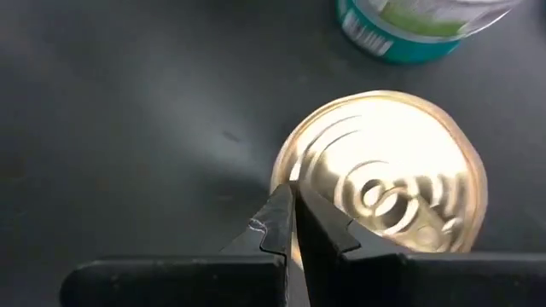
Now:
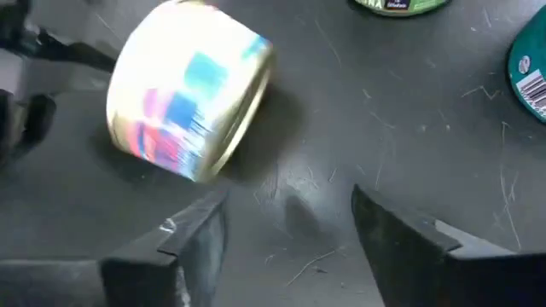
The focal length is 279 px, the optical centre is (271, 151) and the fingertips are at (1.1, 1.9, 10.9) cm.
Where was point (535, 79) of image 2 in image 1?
[351, 18]
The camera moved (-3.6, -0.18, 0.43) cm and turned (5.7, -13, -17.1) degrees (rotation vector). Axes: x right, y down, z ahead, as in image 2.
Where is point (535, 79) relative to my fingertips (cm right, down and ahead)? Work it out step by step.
In image 1: (351, 18)
Lens distortion: small
With the camera's turn undone = (351, 18) rotated by (-5.7, 13, 17.1) degrees = (456, 78)
Parallax in x = 456 − 535 = -79 px
Pixels from centre = 456 − 271 = 185 px
Depth = (focal length × move right − pixels from centre × move ahead) / parallax = (279 × (-3.6) − 185 × 0.43) / (-79) = (-1004.4 − 79.55) / (-79) = -1083.95 / (-79) = 13.7 cm
Right of the camera = (x − centre x) × depth / focal length = (535 − 271) × 13.7 / 279 = 13.0 cm
Down from the camera = (y − centre y) × depth / focal length = (79 − 151) × 13.7 / 279 = -3.5 cm
From the fingertips = (right, down, depth) − fingertips = (13.0, -3.5, 13.7) − (1.1, 1.9, 10.9) = (11.9, -5.4, 2.8) cm
Between the fingers? no
